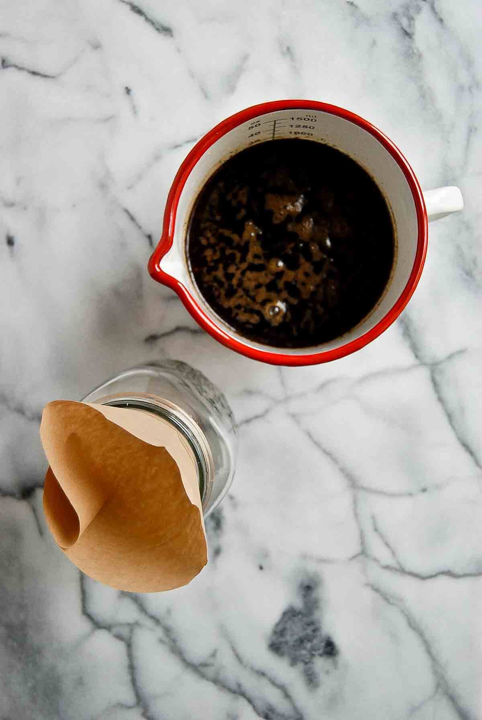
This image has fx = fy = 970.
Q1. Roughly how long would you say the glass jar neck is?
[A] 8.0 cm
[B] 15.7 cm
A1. [A]

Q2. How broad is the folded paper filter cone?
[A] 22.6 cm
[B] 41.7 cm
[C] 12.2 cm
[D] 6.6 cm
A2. [C]

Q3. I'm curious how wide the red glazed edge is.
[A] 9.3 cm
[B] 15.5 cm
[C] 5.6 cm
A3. [B]

